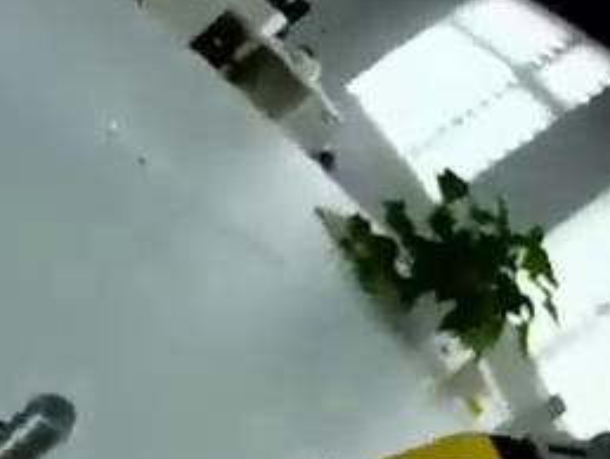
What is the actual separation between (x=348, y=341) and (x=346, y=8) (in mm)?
5064

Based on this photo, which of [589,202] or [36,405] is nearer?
[36,405]

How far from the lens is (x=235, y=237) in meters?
0.59

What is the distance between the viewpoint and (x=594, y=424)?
2020mm

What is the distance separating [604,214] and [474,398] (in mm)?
1941

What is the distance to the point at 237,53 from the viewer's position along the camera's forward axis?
400.8 centimetres

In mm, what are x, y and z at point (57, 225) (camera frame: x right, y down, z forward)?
(-176, -8, 328)

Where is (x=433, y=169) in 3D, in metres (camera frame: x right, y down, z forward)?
(0.885, -0.432, 3.384)

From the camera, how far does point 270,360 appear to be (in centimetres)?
46.8

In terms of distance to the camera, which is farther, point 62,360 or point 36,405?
point 62,360

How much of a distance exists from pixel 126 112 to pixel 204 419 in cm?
37.4

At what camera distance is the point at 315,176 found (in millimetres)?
1274

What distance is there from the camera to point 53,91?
1.422 ft

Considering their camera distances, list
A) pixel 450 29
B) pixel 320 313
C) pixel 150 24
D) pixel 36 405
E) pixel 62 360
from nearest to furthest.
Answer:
pixel 36 405 < pixel 62 360 < pixel 320 313 < pixel 150 24 < pixel 450 29

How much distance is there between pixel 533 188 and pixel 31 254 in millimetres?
3041

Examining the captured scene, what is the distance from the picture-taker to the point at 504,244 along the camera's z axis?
3.267 feet

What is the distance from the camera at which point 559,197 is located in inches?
107.80

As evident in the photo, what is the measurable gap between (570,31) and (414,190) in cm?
187.1

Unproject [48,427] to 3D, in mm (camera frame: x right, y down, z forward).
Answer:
(-93, 67, 152)

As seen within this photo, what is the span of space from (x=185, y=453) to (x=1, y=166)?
23.8 centimetres

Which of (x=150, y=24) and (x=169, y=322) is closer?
(x=169, y=322)

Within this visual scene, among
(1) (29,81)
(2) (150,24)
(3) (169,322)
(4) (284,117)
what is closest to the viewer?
(3) (169,322)

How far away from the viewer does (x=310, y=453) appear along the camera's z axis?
0.42m
